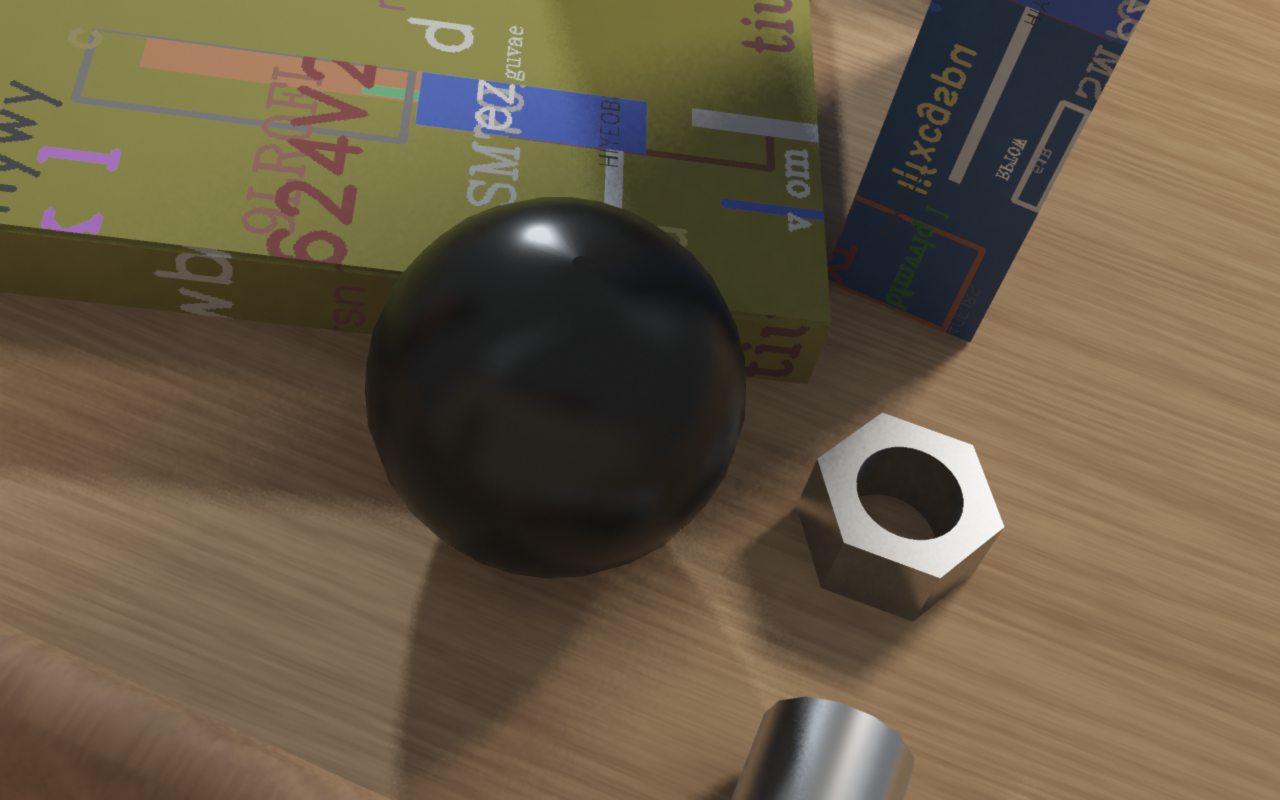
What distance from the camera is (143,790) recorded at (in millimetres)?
248

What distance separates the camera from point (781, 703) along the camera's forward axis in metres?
0.280

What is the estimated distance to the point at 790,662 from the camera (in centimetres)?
30.7

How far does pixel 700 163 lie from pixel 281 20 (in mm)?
95

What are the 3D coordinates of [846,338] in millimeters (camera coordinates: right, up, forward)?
(44, 13, 356)

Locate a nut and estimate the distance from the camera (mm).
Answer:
(911, 479), 327 mm

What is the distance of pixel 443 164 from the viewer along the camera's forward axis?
33.9 cm

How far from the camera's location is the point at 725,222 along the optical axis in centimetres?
34.3

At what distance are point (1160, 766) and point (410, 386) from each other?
0.155 metres

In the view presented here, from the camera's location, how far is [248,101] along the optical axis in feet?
1.118

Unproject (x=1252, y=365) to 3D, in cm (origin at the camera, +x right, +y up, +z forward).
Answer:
(13.6, 0.8, 37.1)

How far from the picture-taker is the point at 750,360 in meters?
0.340

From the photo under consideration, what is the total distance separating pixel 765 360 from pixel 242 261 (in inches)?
4.15

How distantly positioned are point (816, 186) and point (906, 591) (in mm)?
93

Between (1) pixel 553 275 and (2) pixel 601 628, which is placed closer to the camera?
(1) pixel 553 275

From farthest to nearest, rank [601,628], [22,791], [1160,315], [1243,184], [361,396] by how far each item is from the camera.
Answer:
1. [1243,184]
2. [1160,315]
3. [361,396]
4. [601,628]
5. [22,791]

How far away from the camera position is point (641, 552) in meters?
0.284

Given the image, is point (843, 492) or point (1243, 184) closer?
point (843, 492)
